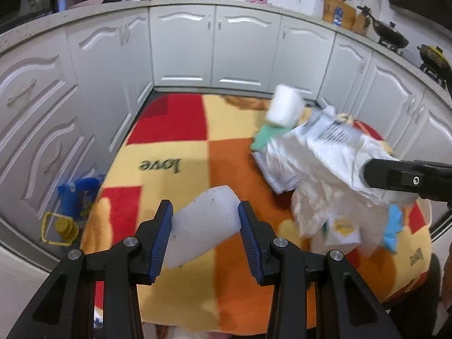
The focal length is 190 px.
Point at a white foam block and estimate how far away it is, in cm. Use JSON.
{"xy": [210, 220], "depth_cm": 10.6}
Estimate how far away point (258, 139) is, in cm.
26.4
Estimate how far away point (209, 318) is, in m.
0.127
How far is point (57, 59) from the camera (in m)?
0.368
